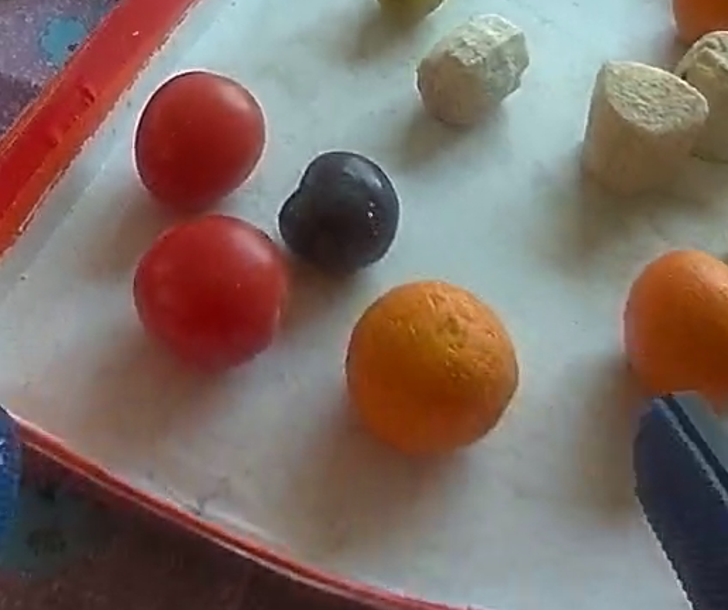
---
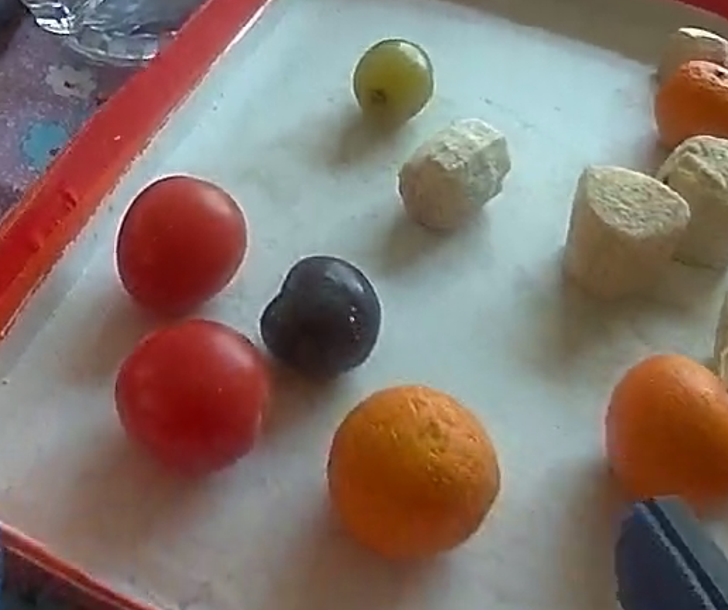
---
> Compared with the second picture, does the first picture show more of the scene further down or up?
Down.
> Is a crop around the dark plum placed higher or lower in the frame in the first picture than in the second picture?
Higher.
